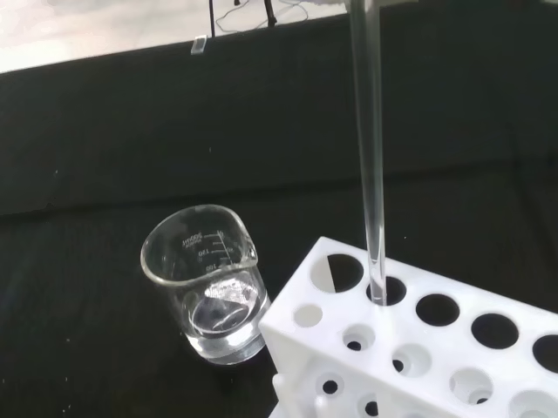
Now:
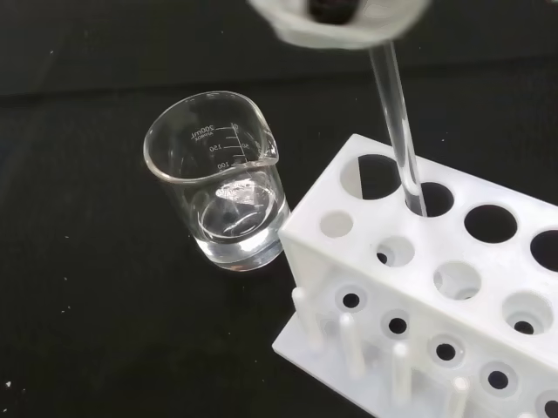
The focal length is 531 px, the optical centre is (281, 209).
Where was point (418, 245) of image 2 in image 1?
[377, 330]
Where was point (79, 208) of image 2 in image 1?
[79, 313]
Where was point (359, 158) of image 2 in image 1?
[328, 256]
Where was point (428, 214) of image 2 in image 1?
[387, 303]
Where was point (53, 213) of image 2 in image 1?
[55, 319]
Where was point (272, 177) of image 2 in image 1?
[254, 276]
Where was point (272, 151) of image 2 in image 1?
[252, 255]
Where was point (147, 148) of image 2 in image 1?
[144, 256]
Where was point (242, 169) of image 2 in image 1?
[227, 271]
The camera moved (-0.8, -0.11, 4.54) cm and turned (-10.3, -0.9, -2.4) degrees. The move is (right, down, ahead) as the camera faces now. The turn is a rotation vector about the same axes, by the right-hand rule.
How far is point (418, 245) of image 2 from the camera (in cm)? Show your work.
In image 1: (377, 330)
Lens distortion: small
With the camera's turn undone = (377, 330) rotated by (10.3, 0.9, 2.4) degrees = (380, 237)
Disparity in x = 380 - 418 = -38 px
Pixels from centre = 380 - 281 = 99 px
Depth = (focal length × move right - pixels from centre × move ahead) / disparity = (531 × (-0.8) - 99 × 4.54) / (-38) = (-424.8 - 449.46) / (-38) = -874.26 / (-38) = 23.0 cm
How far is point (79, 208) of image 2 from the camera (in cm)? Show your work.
In image 1: (79, 313)
Lens distortion: small
With the camera's turn undone = (79, 313) rotated by (10.3, 0.9, 2.4) degrees = (90, 208)
Disparity in x = 90 - 79 = 11 px
Pixels from centre = 90 - 281 = -191 px
Depth = (focal length × move right - pixels from centre × move ahead) / disparity = (531 × (-0.8) - (-191) × 4.54) / 11 = (-424.8 - (-867.14)) / 11 = 442.34 / 11 = 40.2 cm
